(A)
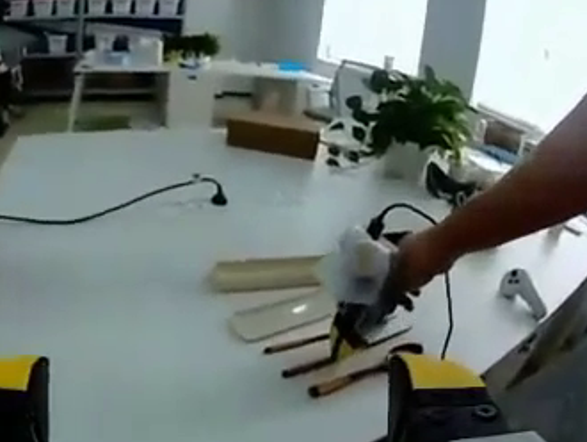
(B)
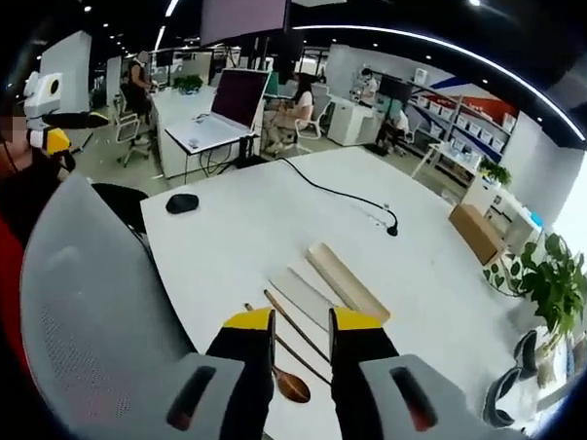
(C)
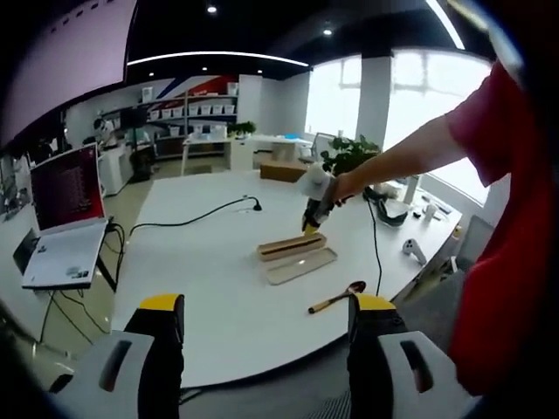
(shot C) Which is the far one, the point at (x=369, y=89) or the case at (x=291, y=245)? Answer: point at (x=369, y=89)
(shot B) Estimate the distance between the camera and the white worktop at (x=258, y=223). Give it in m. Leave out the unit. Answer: 0.53
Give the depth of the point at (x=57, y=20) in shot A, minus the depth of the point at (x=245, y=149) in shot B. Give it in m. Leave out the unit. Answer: 3.30
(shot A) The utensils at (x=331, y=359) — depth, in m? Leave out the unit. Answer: 0.48
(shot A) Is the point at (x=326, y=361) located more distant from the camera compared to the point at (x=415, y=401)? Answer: yes
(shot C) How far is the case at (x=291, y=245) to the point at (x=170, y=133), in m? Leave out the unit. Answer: 5.83
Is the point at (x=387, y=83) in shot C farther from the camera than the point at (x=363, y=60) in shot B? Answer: no
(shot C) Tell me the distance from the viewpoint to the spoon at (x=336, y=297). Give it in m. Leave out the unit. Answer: 0.41
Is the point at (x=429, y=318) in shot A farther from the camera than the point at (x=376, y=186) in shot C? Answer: no
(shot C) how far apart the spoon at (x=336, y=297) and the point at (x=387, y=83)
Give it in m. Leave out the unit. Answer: 3.15
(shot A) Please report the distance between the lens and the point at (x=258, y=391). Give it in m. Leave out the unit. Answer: 0.42
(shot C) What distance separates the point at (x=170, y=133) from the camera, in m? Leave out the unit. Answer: 4.72
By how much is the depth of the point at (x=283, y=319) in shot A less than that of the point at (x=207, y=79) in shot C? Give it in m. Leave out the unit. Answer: 3.98
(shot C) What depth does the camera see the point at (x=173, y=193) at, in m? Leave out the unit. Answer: 0.90
